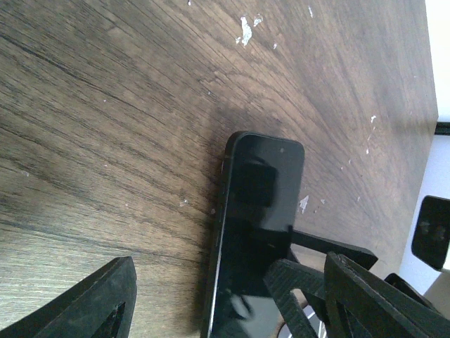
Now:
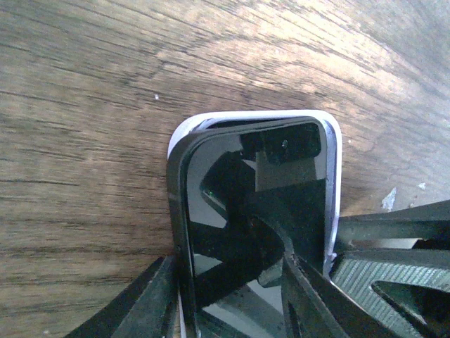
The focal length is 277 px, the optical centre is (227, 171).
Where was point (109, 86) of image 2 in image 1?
[191, 80]
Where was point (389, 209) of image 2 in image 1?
[303, 209]
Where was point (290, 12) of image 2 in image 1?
[273, 72]
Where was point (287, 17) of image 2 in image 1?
[271, 74]
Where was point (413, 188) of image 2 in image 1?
[317, 200]
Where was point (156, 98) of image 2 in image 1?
[208, 93]
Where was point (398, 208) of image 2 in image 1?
[308, 210]
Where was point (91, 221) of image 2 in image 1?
[164, 147]
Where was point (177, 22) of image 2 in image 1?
[226, 59]
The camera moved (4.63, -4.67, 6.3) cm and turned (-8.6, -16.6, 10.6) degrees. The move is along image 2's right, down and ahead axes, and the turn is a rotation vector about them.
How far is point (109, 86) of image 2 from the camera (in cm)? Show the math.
In image 1: (191, 80)
Lens distortion: small
Without the rotation = (191, 80) rotated by (8.6, 16.6, -10.6) degrees = (251, 33)
Parallax in x = 251 - 109 = 142 px
Pixels from centre = 251 - 227 = 24 px
Depth = (focal length × move right - pixels from centre × move ahead) / parallax = (277 × 4.63 - 24 × 6.3) / 142 = (1282.51 - 151.2) / 142 = 1131.31 / 142 = 8.0 cm
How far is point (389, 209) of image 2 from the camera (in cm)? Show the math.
In image 1: (303, 209)
Lens distortion: small
Without the rotation = (303, 209) rotated by (8.6, 16.6, -10.6) degrees = (401, 145)
Parallax in y = 145 - 209 = -64 px
Pixels from centre = 145 - 171 = -26 px
Depth = (focal length × move down - pixels from centre × move ahead) / parallax = (277 × (-4.67) - (-26) × 6.3) / (-64) = (-1293.59 - (-163.8)) / (-64) = -1129.79 / (-64) = 17.7 cm
